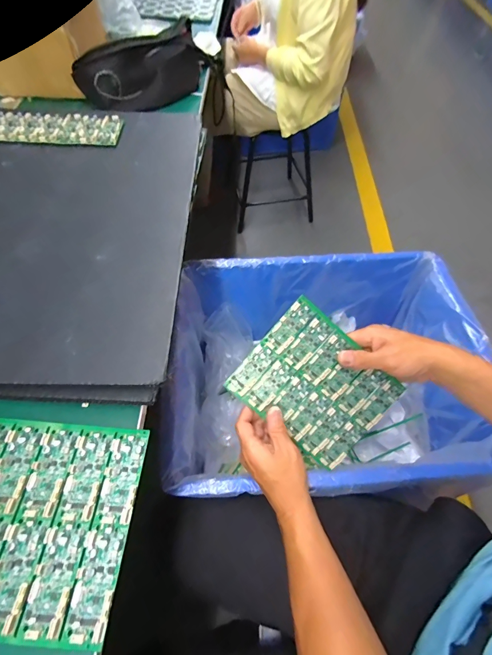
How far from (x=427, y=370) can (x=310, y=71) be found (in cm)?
90.0

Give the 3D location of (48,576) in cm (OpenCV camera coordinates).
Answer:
(-15.3, 19.4, 24.9)

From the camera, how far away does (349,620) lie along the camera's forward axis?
1.009 ft

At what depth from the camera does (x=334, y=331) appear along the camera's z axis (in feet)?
1.34

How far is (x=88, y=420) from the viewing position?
311 millimetres

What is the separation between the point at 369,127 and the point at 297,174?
0.67 m

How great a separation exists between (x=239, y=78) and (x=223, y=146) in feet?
1.09

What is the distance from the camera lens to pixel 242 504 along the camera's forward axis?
434 millimetres

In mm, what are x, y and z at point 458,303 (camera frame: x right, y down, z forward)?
(382, -44, 578)

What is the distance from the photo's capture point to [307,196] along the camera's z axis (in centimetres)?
142.4

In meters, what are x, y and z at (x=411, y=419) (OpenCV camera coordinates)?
(0.356, 0.199, 0.693)

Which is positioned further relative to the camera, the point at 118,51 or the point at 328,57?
the point at 328,57

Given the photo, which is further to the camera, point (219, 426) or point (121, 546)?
point (219, 426)

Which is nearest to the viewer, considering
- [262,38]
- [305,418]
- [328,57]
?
[305,418]

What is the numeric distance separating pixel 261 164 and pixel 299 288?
1.10m

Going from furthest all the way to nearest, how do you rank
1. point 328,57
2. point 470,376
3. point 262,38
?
1. point 262,38
2. point 328,57
3. point 470,376

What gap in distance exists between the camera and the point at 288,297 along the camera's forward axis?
70.4 cm

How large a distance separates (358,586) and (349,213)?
1534mm

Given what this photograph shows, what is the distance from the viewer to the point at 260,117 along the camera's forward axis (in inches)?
42.79

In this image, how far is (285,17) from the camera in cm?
85.6

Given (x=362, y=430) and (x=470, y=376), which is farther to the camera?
(x=362, y=430)

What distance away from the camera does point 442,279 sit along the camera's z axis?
619 mm

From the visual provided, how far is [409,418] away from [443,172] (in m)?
1.80
